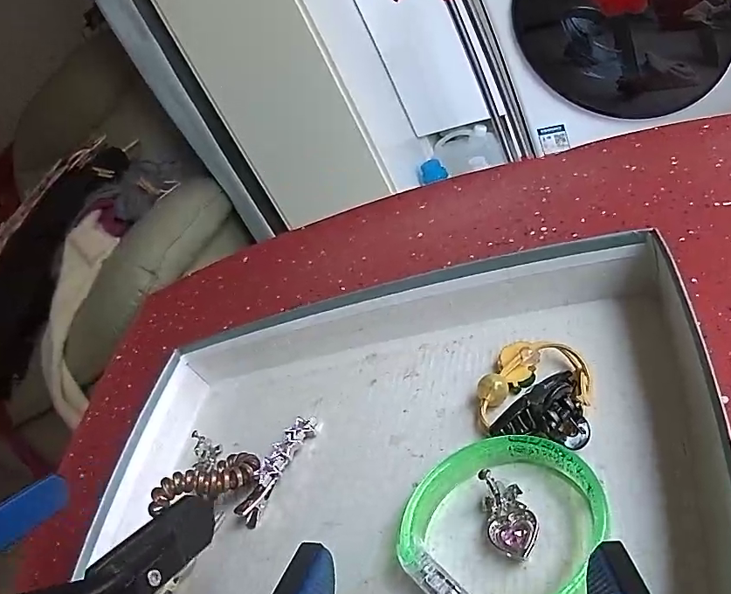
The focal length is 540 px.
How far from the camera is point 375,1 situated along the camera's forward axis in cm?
111.3

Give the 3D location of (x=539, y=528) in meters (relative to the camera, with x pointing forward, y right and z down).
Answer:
(0.168, 0.060, 0.080)

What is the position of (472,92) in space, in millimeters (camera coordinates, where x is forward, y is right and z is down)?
(1214, 232, -501)

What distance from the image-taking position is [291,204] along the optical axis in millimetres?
1157

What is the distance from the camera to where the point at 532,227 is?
12.59 inches

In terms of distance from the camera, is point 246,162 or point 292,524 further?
point 246,162

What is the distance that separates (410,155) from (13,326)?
3.176ft

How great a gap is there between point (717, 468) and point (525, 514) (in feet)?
0.22

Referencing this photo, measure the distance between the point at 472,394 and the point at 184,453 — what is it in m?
0.18

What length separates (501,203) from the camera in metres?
0.36

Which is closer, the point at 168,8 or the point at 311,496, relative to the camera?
the point at 311,496

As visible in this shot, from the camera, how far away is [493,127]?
1.26m

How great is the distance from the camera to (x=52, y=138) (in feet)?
4.76

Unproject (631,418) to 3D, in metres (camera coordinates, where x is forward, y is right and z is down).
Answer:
(0.185, 0.102, 0.044)

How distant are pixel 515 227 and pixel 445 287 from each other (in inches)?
3.69

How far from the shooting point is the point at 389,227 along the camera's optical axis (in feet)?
1.33

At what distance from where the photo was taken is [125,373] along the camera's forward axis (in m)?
0.45

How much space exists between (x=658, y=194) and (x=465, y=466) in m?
0.22

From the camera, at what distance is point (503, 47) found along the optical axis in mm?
1068

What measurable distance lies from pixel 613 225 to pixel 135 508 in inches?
12.52

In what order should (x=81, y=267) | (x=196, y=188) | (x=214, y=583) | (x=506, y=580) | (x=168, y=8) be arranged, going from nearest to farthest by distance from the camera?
(x=506, y=580), (x=214, y=583), (x=168, y=8), (x=81, y=267), (x=196, y=188)

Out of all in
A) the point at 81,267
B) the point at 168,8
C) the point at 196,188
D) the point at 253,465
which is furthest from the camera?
the point at 196,188

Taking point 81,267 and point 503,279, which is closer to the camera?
point 503,279
